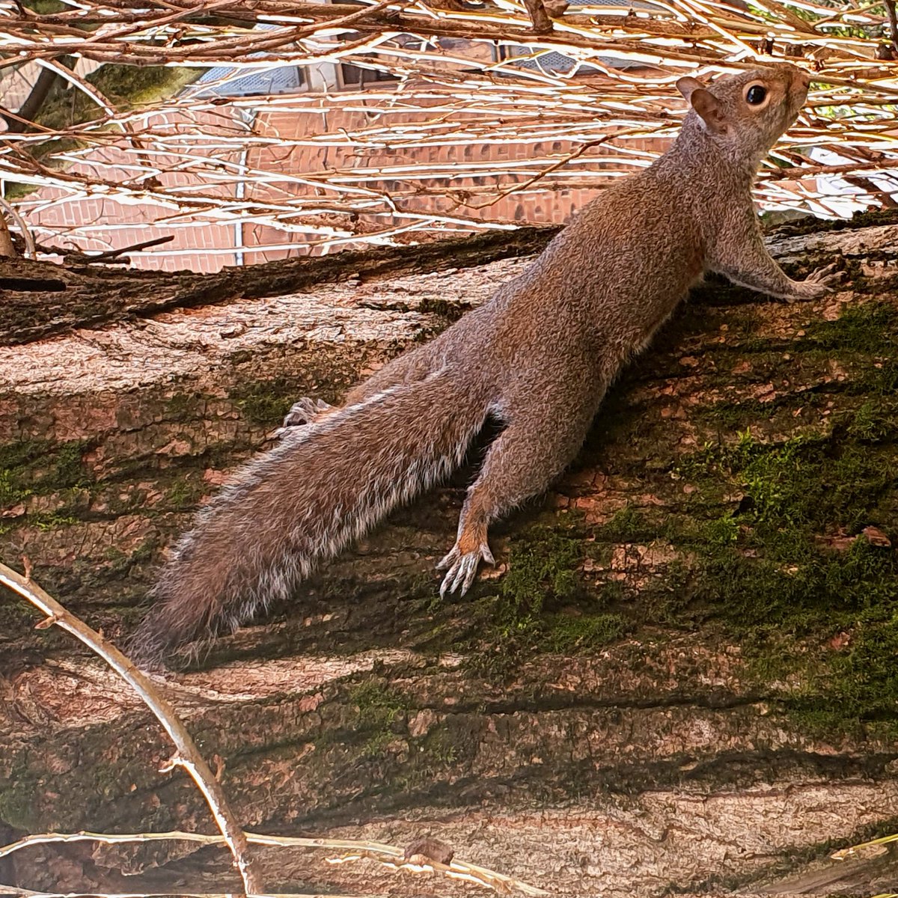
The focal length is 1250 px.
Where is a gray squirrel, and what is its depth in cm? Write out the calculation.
Location: (492, 376)
Opposite edges: (136, 655), (804, 95)
Size in the image = sqrt((804 - 136)**2 + (655 - 95)**2) = 872 px
Actual size ~ 45.0 cm
Distance = focal length * actual size / size in the image = 1250 * 45.0 / 872 = 64.5 cm
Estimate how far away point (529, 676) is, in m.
0.557
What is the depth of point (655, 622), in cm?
56.6
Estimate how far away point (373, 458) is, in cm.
62.5
